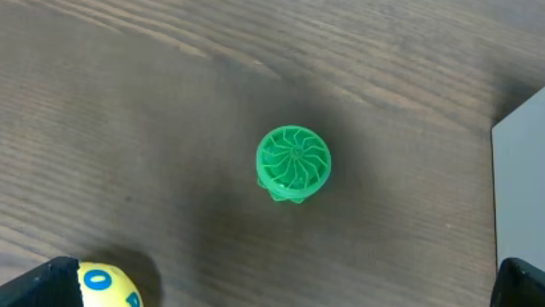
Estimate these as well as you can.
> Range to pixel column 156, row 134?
317 millimeters
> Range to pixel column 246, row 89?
342 millimeters
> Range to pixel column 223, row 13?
370 millimeters
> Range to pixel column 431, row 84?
365 millimeters
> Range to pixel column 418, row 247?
307 millimeters
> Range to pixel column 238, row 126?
328 millimeters
